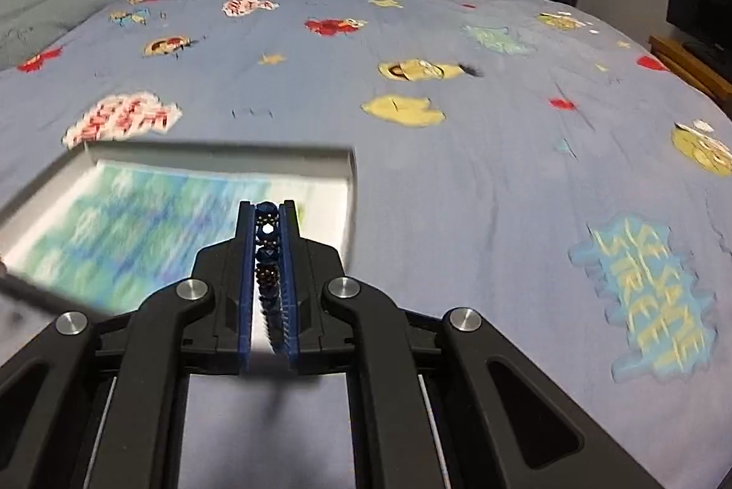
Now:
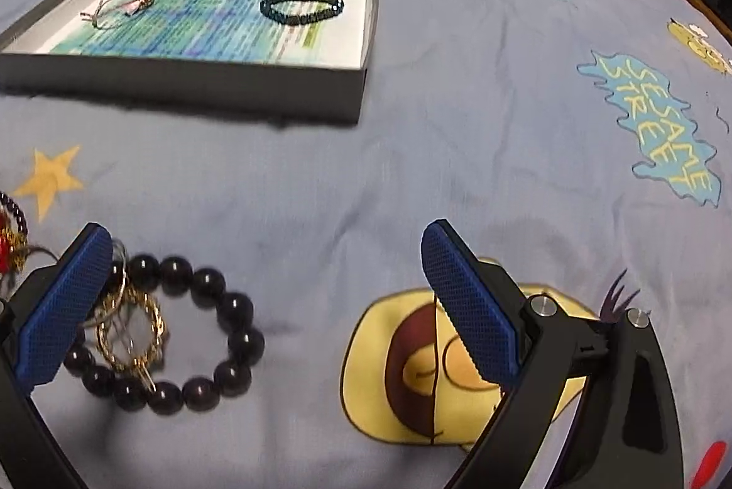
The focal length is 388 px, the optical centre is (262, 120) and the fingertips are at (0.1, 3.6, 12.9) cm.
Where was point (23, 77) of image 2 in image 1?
[7, 281]
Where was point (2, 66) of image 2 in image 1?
out of view
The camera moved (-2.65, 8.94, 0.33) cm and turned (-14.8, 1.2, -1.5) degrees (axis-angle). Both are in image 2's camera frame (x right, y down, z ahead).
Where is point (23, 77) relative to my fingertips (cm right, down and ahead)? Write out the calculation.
Same point in image 1: (7, 281)
Lens distortion: too large to triangulate
Depth by eye ≈ 25.1 cm
Right of the camera ≈ -18.0 cm
Down from the camera ≈ -3.2 cm
From the fingertips = (right, down, depth) - fingertips = (-18.0, -3.2, 25.1) - (0.1, 3.6, 12.9) = (-18.1, -6.8, 12.2) cm
Between the fingers? no
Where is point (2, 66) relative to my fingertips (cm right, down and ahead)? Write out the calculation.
Same point in image 1: out of view, so can't triangulate
Depth by eye ≈ 25.1 cm
Right of the camera ≈ -20.4 cm
Down from the camera ≈ -4.2 cm
From the fingertips = (right, down, depth) - fingertips = (-20.4, -4.2, 25.1) - (0.1, 3.6, 12.9) = (-20.5, -7.8, 12.2) cm
Between the fingers? no
